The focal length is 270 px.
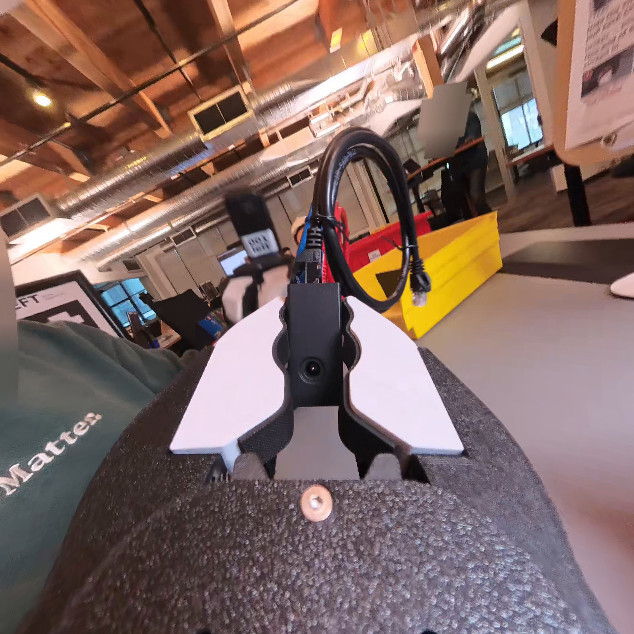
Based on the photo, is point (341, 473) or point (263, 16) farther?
point (263, 16)

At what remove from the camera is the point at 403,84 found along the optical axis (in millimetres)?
4329

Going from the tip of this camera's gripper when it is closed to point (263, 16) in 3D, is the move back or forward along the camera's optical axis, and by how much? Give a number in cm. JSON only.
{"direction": "forward", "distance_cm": 247.4}

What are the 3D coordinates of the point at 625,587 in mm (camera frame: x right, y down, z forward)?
(138, 121, 119)

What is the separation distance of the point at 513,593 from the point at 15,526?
291mm

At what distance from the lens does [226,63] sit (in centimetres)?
321.9

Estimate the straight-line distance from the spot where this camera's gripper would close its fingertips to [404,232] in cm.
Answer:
8.3

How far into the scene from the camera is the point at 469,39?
13.815 feet

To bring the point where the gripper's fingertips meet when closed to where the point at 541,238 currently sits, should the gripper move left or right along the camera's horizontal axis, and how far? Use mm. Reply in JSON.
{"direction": "right", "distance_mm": 476}

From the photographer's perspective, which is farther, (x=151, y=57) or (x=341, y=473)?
(x=151, y=57)

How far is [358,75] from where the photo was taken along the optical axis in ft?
11.31

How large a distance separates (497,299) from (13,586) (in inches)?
22.04

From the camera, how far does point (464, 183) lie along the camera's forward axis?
3.17 metres

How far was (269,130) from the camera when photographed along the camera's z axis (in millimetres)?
4301

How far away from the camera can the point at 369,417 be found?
2.74 inches

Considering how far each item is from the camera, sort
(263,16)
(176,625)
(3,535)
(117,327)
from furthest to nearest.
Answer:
1. (263,16)
2. (117,327)
3. (3,535)
4. (176,625)

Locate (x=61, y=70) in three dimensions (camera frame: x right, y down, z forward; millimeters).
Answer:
(-2406, -2322, 2505)

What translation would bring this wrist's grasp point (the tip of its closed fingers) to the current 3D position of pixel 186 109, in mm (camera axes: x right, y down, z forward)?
(-1768, -2795, 3448)

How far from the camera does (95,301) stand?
2.365ft

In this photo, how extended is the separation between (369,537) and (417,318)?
0.38m

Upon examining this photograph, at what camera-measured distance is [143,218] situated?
495.7 cm

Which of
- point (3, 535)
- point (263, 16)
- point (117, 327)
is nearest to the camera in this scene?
point (3, 535)

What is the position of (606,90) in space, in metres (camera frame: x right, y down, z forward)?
(0.280, -0.219, 0.257)

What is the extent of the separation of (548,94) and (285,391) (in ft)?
18.58

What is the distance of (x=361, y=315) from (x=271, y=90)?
4.20m

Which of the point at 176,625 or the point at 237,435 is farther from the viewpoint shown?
the point at 237,435

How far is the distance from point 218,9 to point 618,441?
3705 mm
